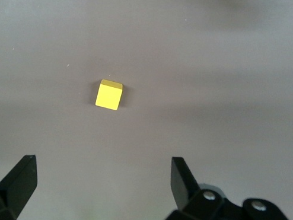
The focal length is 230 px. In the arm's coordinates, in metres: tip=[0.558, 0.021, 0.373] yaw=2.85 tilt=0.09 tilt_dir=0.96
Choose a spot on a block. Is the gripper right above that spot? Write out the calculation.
Block: pixel (109, 93)
Going straight down, the gripper lands at: (119, 71)
Offset right in the image ≈ -0.023 m
Offset up in the image ≈ -0.040 m
Image right, in the arm's axes = (cos(yaw), sin(yaw)) = (cos(2.85), sin(2.85)) = (-0.958, 0.287)
Image up, in the arm's axes = (-sin(yaw), cos(yaw)) = (-0.287, -0.958)
Move = offset right × image right + offset up × image up = -0.023 × (-0.958, 0.287) + (-0.040) × (-0.287, -0.958) = (0.034, 0.032) m
Target = tip + move = (0.558, 0.021) + (0.034, 0.032) = (0.592, 0.053) m
Length of the move = √(0.034² + 0.032²) = 0.047 m
Lined up (within 0.02 m)? 0.047 ≥ 0.02, so no
